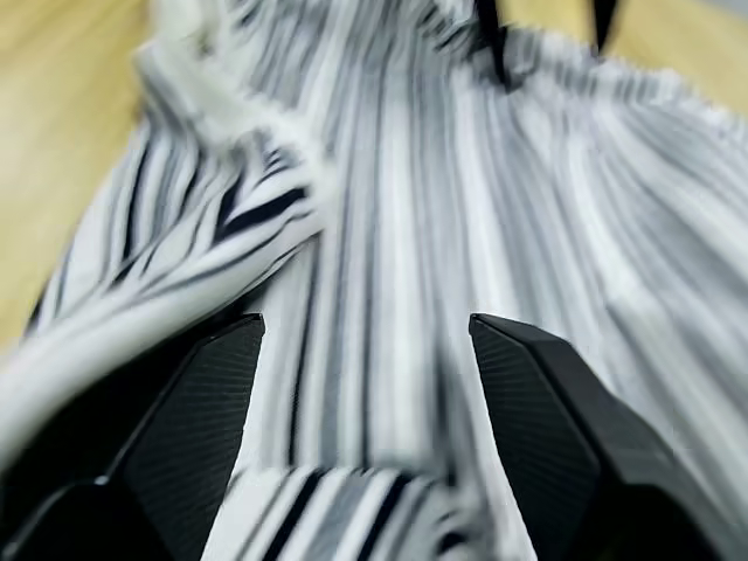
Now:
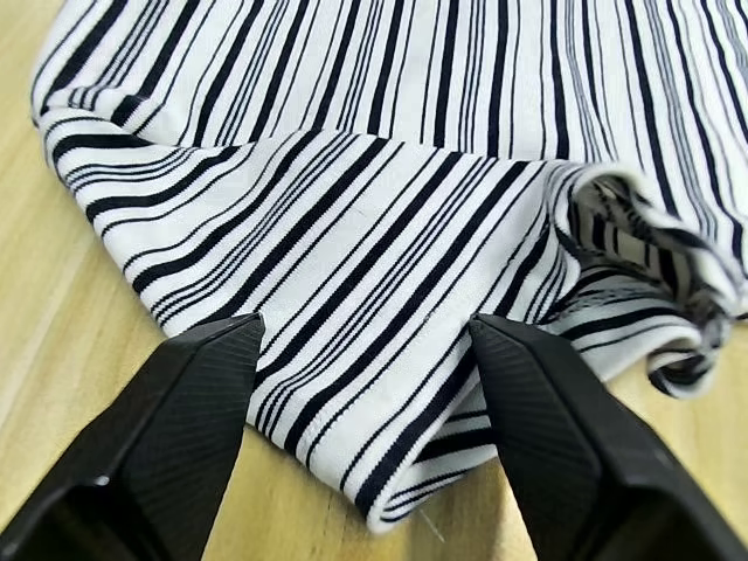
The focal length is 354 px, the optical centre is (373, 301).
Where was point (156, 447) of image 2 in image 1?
on the gripper
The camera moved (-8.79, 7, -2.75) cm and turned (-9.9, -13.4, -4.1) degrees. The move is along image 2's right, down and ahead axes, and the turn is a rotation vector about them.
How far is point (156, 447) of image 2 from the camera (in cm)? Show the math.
In image 1: it moves with the camera, so can't triangulate
Depth: about 5.6 cm
